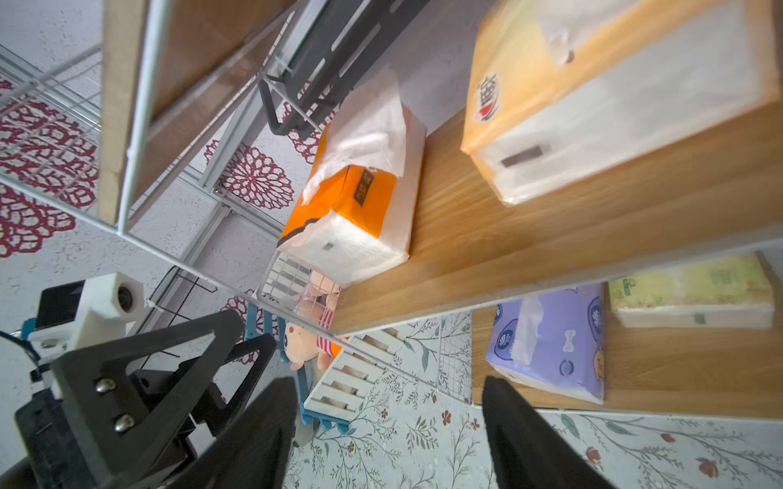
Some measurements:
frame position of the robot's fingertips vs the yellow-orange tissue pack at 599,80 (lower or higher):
lower
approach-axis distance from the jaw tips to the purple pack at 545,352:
0.14 metres
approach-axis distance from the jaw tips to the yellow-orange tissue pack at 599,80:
0.05 metres
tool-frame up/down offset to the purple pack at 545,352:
down by 0.13 metres
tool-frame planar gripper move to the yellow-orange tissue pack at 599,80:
right by 0.08 metres / up by 0.09 metres
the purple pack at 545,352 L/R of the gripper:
right
